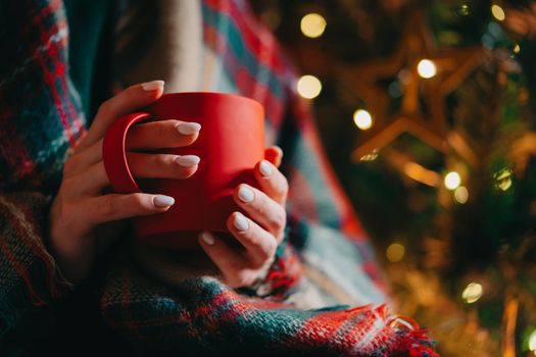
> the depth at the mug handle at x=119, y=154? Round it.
The mug handle at x=119, y=154 sits about 50 cm away.
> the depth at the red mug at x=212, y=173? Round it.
The red mug at x=212, y=173 sits about 52 cm away.
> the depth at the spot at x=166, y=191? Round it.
The spot at x=166, y=191 sits about 52 cm away.
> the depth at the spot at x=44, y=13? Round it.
The spot at x=44, y=13 sits about 61 cm away.
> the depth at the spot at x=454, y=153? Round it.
The spot at x=454, y=153 sits about 76 cm away.
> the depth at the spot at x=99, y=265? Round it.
The spot at x=99, y=265 sits about 62 cm away.
